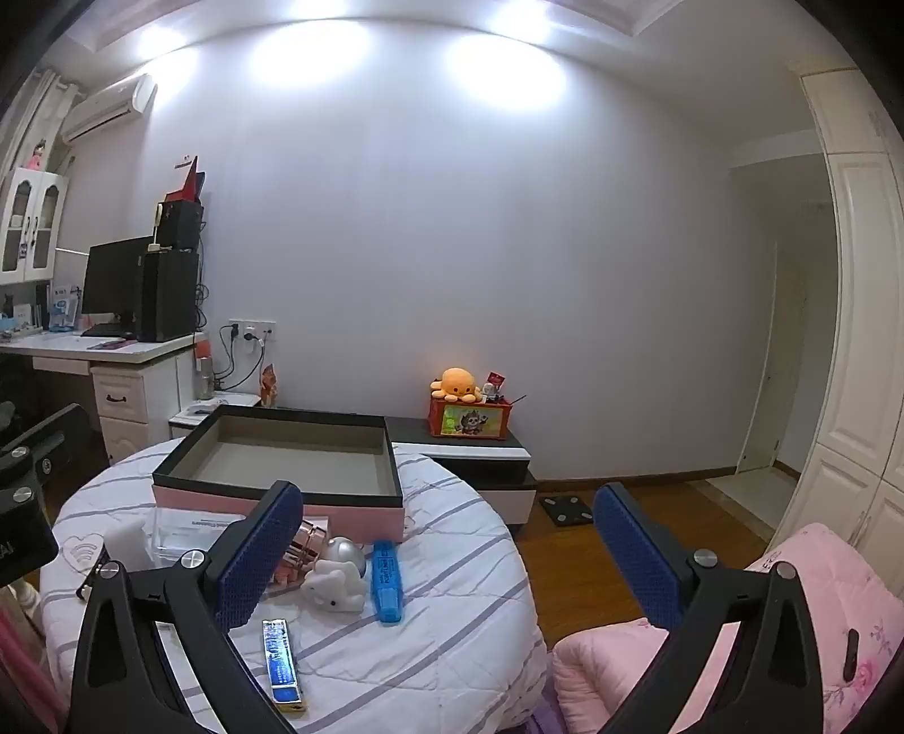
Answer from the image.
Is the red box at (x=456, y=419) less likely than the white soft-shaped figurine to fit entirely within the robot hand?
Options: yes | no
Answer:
yes
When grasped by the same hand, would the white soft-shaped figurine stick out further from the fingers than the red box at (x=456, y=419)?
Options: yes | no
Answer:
no
